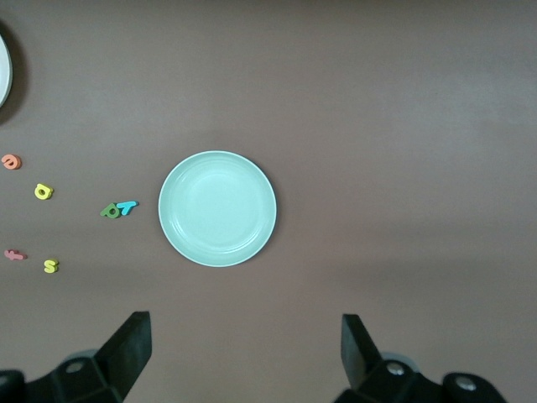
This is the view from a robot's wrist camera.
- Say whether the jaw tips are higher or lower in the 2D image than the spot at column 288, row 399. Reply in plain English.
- In the 2D image, the jaw tips appear higher than the spot at column 288, row 399.
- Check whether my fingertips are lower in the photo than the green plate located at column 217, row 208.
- Yes.
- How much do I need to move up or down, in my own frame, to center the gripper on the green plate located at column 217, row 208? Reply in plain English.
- On the wrist cam picture, the green plate is away from where the fingers aim, vertically, by 3 millimeters up.
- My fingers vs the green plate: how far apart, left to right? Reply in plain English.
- The left-right offset of the green plate with respect to the end effector is 77 millimeters left.
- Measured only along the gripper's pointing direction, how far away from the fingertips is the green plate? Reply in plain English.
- In the pointing direction, the distance still to close between the jaws and the green plate is 405 millimeters.
